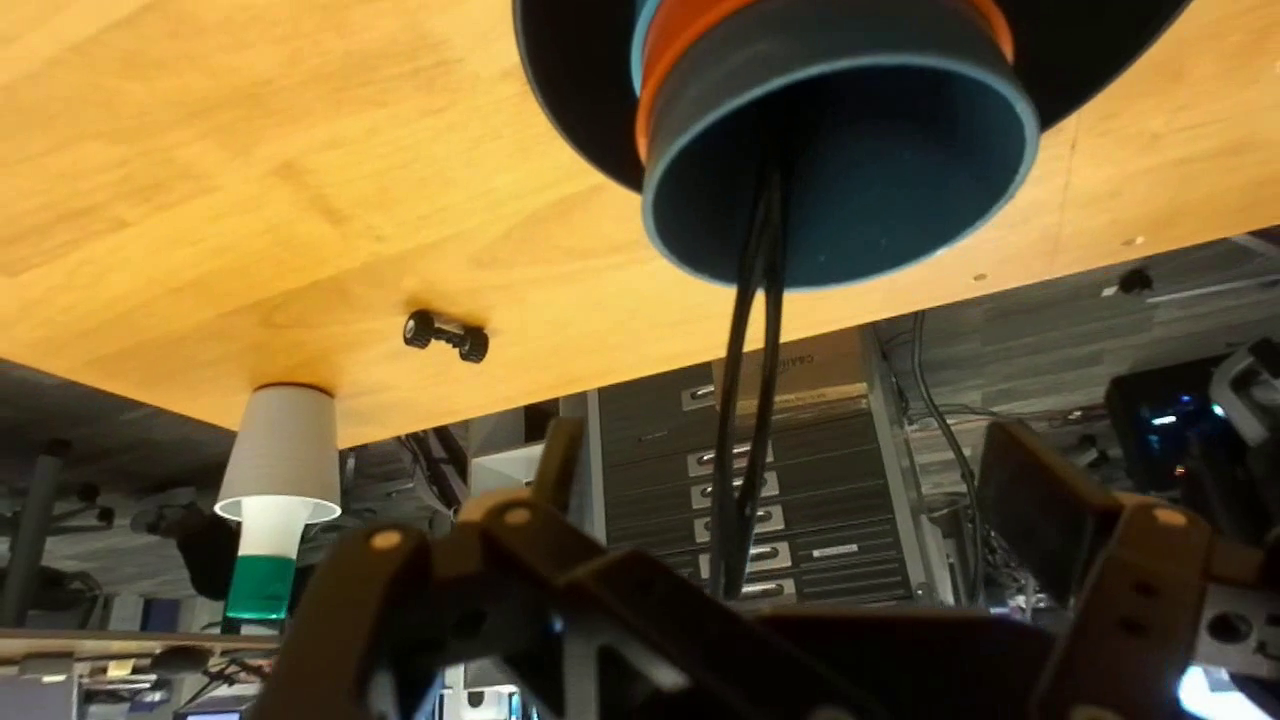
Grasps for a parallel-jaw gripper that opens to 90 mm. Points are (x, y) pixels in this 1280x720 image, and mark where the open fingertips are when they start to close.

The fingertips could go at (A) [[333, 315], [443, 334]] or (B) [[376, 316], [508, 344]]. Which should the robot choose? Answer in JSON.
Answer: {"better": "B", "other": "finger_hits_object"}

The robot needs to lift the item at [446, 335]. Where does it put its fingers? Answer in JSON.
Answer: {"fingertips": [[395, 317], [497, 338]]}

